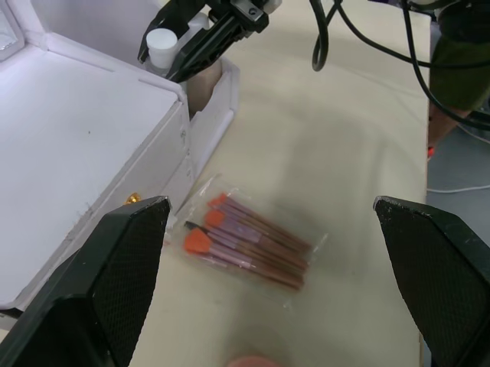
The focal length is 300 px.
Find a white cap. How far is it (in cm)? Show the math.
Location: (161, 40)
Edges: (148, 48), (177, 48)
Size in pixels = 177 - 148 = 29 px
True size ~ 2.1 cm
Distance from the camera = focal length * true size / size in pixels = 300 * 2.1 / 29 = 21.7 cm
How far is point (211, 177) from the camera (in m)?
0.316
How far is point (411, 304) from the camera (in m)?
0.078
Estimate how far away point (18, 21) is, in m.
0.205
